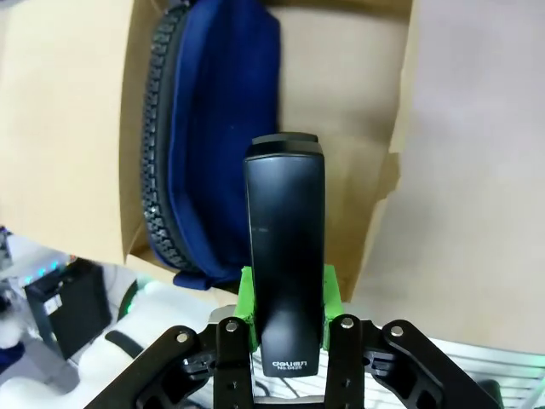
Q: Identify whichever of the spot at (132, 338) and the spot at (55, 260) lies farther from the camera.
A: the spot at (55, 260)
Q: Find the difference in distance from the camera, the spot at (61, 17) versus the spot at (416, 342).
A: 86 millimeters
Q: The spot at (192, 31) — depth?
A: 159 millimeters
Q: So how far is the spot at (416, 342) from the spot at (513, 390)?
A: 583 millimeters
Q: Assess if the spot at (513, 390) is at a larger distance from the camera than the spot at (407, 157). Write 1 for yes and 0 for no.
A: 1
Q: For the log: distance between the spot at (55, 260) and the spot at (132, 338)?
A: 1864 millimeters
